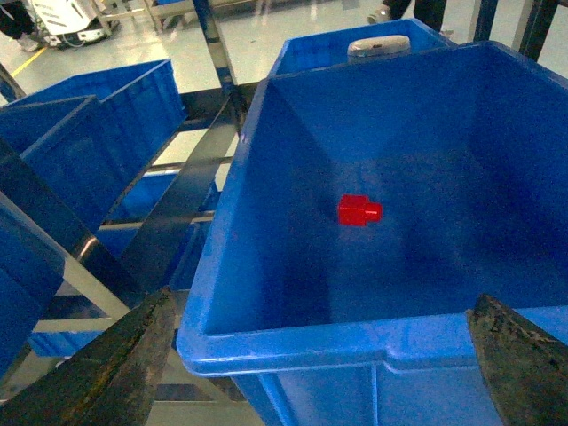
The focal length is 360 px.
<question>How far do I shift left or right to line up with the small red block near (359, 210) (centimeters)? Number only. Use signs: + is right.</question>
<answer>8.1</answer>
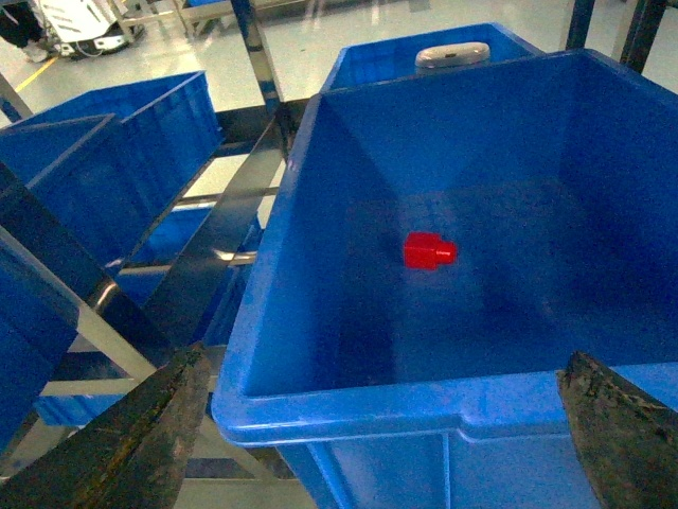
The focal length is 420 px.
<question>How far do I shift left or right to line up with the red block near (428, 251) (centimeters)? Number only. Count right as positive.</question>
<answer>8.0</answer>
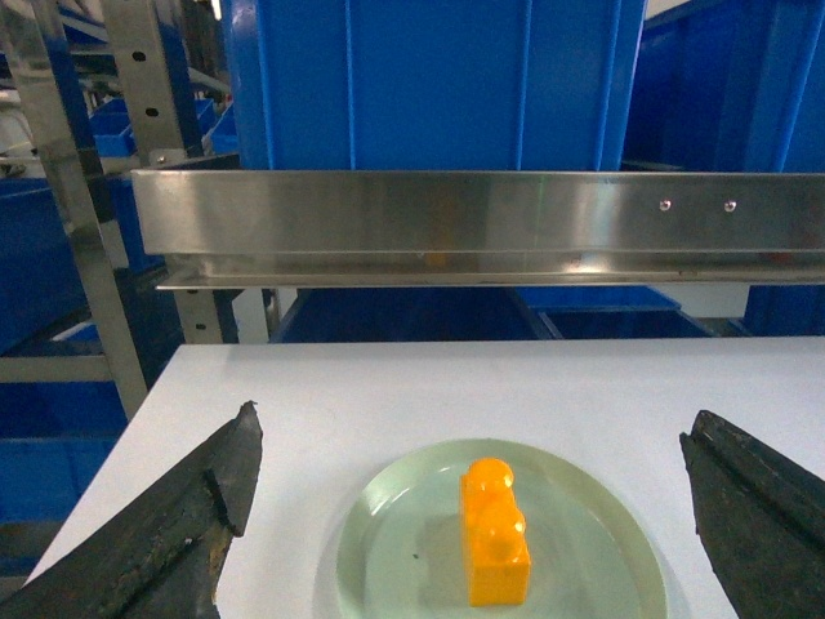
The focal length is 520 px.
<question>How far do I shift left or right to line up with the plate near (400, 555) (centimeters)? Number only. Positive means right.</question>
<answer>-2.2</answer>
